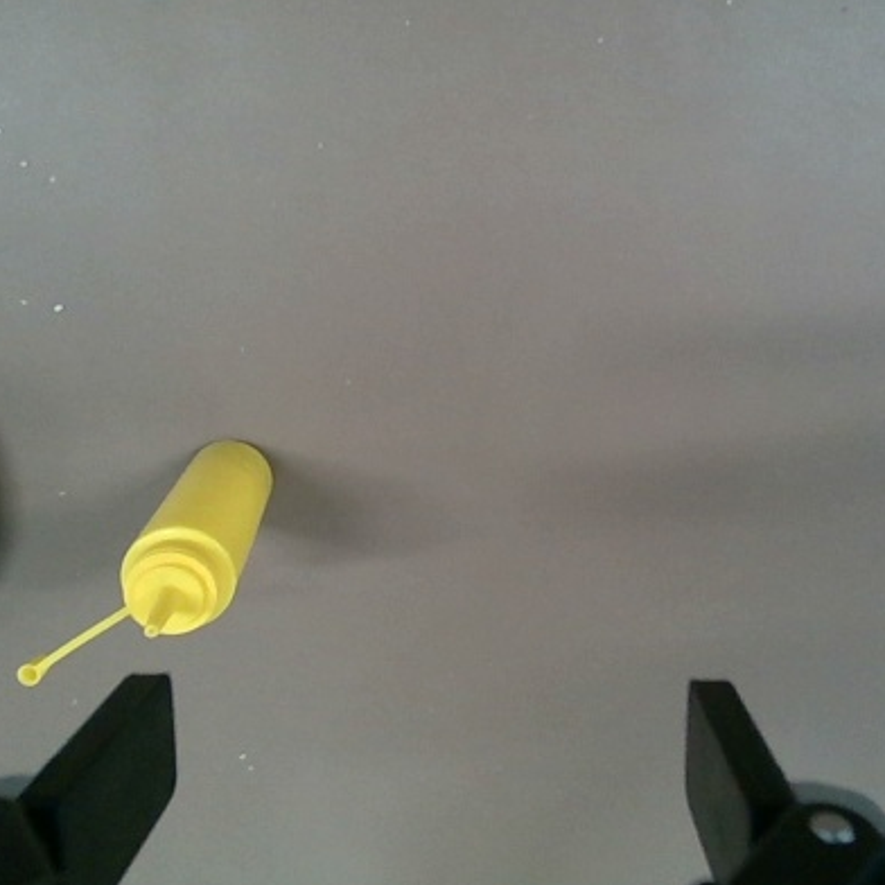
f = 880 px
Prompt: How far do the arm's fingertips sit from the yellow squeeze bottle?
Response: approx. 9.1 inches

